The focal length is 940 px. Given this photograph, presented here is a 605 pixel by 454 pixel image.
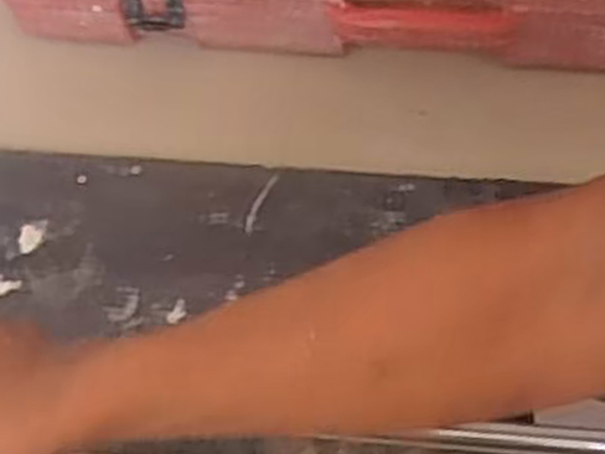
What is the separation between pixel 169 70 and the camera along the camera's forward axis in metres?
0.840

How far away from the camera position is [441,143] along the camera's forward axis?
830 mm

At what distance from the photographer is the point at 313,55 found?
80.9 cm

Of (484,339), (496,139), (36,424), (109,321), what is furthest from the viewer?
(496,139)

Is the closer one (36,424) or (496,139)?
(36,424)

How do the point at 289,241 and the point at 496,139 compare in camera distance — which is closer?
the point at 289,241

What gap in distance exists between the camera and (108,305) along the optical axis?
711 mm

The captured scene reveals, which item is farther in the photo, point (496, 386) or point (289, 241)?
point (289, 241)

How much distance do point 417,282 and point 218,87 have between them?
47.8cm

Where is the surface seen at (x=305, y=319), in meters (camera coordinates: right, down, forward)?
(0.002, 0.040, 0.412)

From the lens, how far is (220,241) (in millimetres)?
735

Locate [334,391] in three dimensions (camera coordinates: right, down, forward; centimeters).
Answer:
(1.4, 7.2, 41.8)

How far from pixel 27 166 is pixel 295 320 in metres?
0.433

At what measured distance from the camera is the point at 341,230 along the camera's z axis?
72.9 centimetres

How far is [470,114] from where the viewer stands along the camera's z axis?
814 millimetres

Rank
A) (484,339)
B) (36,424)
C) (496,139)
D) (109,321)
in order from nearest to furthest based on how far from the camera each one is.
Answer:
(484,339) → (36,424) → (109,321) → (496,139)

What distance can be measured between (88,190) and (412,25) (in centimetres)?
29.0

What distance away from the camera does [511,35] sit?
72.6 centimetres

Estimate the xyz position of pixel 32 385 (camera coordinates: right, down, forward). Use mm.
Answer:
(-124, 73, 448)

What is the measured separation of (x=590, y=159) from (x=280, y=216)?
296 mm

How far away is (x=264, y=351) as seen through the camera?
419 millimetres

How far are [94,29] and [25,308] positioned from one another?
25.1 cm

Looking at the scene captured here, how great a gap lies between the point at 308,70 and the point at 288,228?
16.0 centimetres
